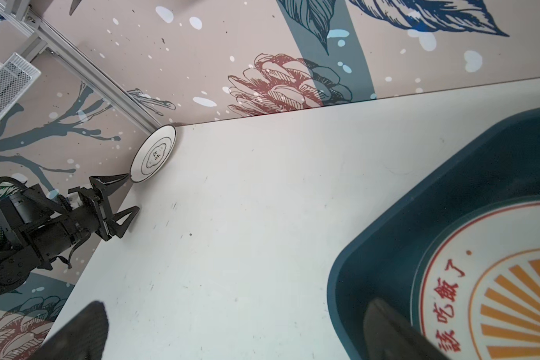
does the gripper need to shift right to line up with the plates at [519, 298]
Yep
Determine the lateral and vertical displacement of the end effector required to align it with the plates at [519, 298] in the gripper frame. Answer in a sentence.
To center the plates at [519, 298] on the tool axis, the gripper moves 19 centimetres to the right and 7 centimetres down.
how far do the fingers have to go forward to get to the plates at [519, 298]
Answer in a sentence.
The approach depth from the fingertips to the plates at [519, 298] is about 6 centimetres.
